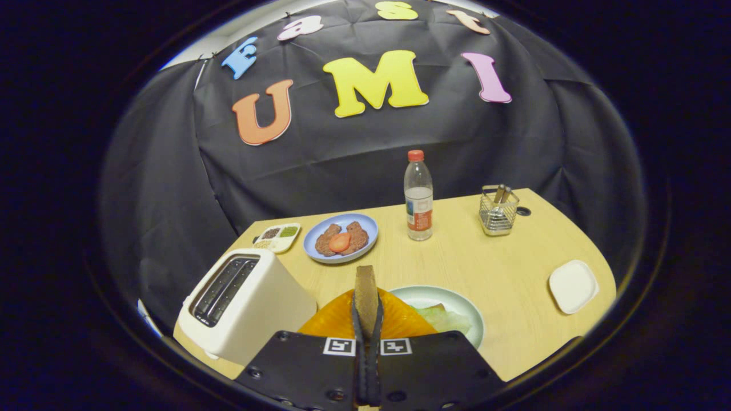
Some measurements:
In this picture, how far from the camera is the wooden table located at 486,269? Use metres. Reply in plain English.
In camera coordinates, the wooden table located at 486,269 has a depth of 0.303 m.
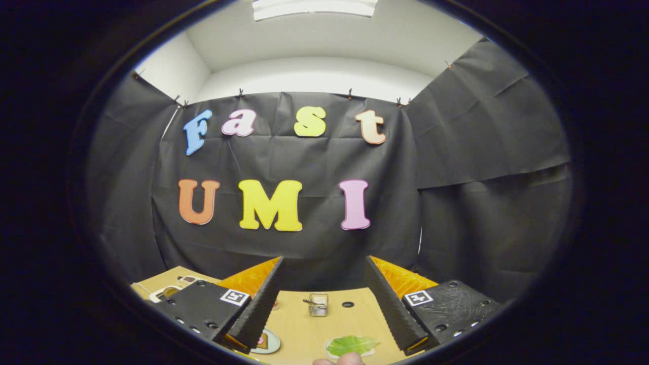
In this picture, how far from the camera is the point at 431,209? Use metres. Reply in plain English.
In camera coordinates, the point at 431,209 has a depth of 0.780 m.
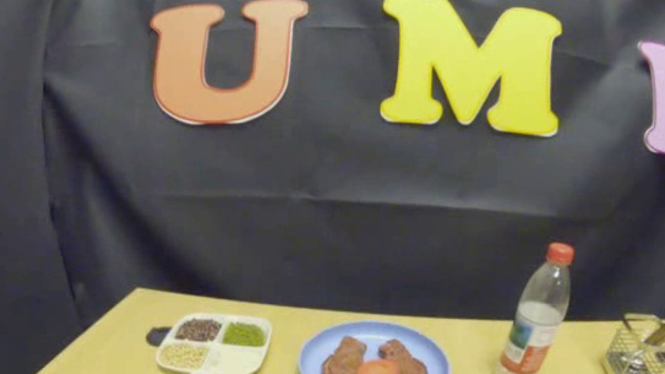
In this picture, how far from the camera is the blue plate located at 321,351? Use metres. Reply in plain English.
In camera coordinates, the blue plate located at 321,351 has a depth of 0.516 m.
